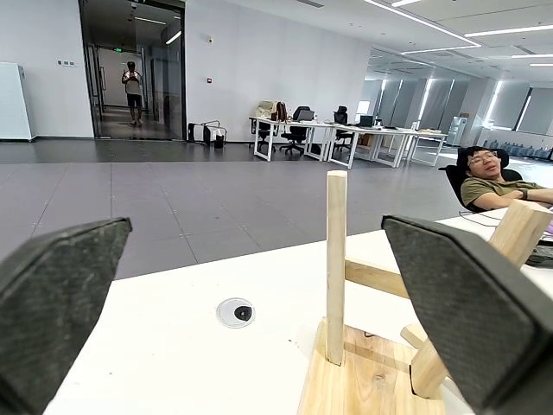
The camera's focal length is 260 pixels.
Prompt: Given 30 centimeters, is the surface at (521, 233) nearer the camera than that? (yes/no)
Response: Yes

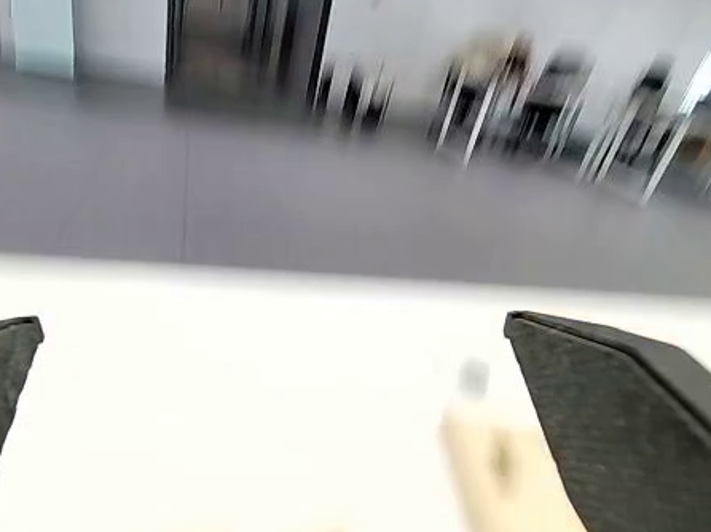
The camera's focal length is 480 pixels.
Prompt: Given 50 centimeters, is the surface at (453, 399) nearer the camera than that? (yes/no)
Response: Yes

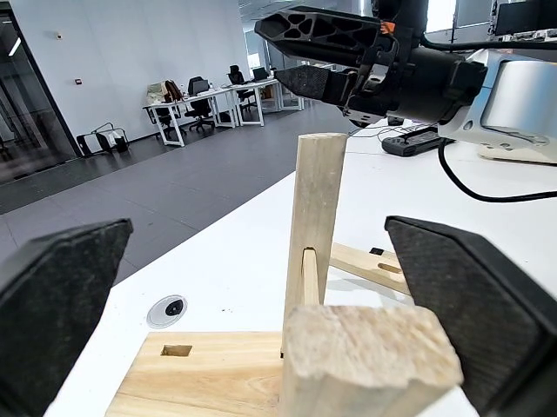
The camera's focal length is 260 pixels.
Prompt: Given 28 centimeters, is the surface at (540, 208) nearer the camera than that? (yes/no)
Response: No

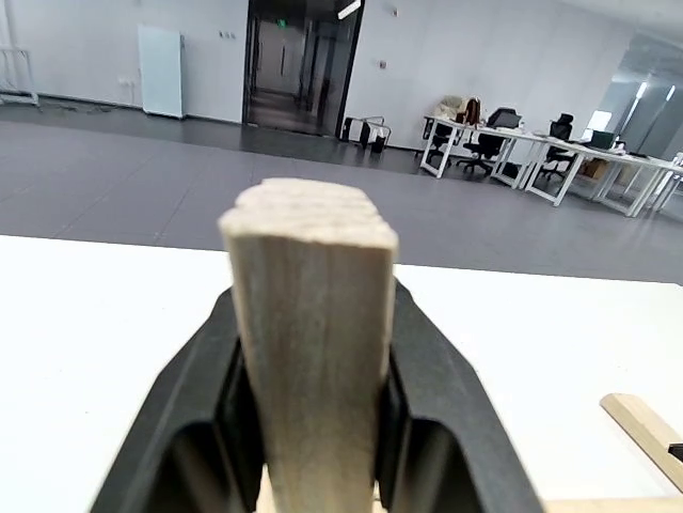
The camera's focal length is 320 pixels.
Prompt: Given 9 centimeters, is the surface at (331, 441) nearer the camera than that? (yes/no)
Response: Yes

